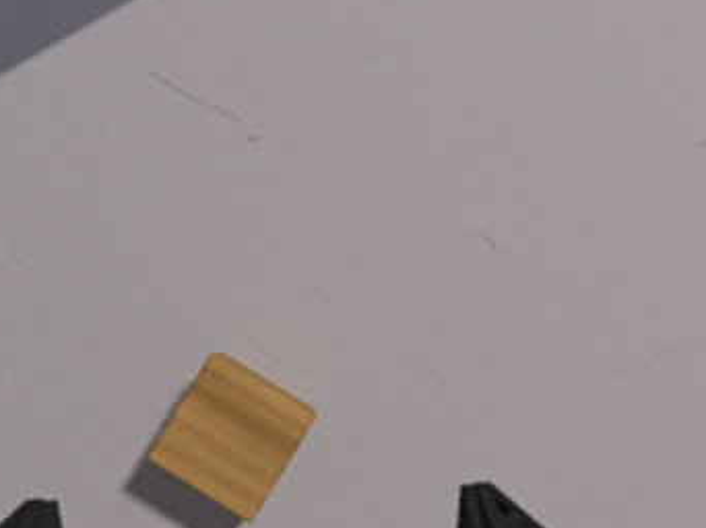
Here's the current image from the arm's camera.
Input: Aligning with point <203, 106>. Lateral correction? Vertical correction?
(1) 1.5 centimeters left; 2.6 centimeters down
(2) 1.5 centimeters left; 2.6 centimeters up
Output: 2
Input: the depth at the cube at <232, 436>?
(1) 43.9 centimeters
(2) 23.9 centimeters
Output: 2
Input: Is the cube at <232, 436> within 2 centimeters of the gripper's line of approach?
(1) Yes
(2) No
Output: 2
